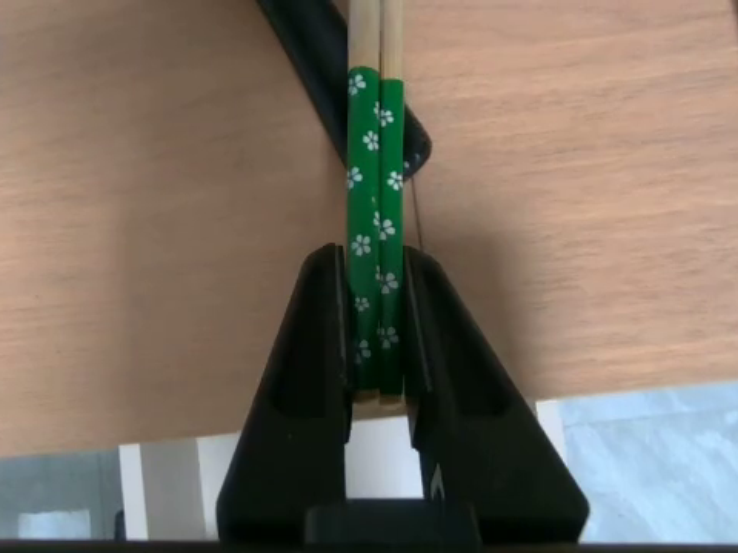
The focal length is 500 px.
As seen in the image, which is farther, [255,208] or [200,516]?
[200,516]

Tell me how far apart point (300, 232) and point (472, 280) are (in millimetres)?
50

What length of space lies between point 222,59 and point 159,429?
10.8 cm

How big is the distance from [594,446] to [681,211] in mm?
899

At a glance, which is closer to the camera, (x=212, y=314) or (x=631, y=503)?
(x=212, y=314)

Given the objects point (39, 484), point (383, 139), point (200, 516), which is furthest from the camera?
point (39, 484)

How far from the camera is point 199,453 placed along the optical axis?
1.695 ft

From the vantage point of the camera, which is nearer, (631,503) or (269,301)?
(269,301)

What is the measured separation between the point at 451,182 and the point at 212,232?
6.9cm

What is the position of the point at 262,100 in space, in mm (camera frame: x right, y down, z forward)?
(-31, -51, 142)

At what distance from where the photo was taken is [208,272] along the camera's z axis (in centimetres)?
13.8

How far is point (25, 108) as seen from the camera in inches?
5.44

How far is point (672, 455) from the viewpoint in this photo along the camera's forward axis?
3.012ft

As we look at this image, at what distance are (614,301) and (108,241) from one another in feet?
0.471

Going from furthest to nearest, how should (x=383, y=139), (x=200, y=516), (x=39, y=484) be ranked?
1. (x=39, y=484)
2. (x=200, y=516)
3. (x=383, y=139)

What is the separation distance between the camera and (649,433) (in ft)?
3.016

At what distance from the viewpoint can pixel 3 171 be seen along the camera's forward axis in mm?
136

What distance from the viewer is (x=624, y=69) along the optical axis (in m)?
0.149

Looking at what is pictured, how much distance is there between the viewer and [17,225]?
13.5 cm

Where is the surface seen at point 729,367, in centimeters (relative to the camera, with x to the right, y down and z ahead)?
(10.0, 2.6, 14.7)

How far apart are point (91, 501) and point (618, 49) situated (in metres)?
1.042

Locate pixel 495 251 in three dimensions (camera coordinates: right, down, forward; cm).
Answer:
(3.5, -0.7, 14.3)

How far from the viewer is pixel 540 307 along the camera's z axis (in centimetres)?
14.3
